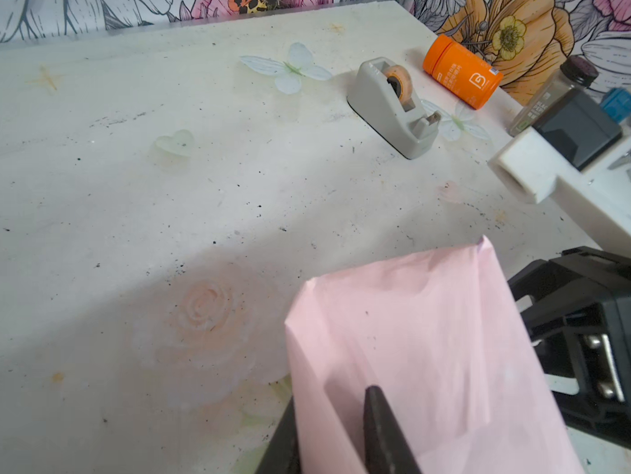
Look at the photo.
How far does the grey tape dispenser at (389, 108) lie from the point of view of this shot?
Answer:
Around 34.9 centimetres.
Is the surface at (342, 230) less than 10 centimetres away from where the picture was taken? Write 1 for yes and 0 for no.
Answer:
0
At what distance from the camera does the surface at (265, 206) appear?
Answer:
It's 28.8 centimetres away.
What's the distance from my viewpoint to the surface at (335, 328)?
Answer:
The camera is 10.6 centimetres from the surface at (335, 328).
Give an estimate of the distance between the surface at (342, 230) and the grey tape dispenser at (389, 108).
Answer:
Roughly 15.8 centimetres in a straight line.
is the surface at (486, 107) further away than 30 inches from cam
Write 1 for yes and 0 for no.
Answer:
0
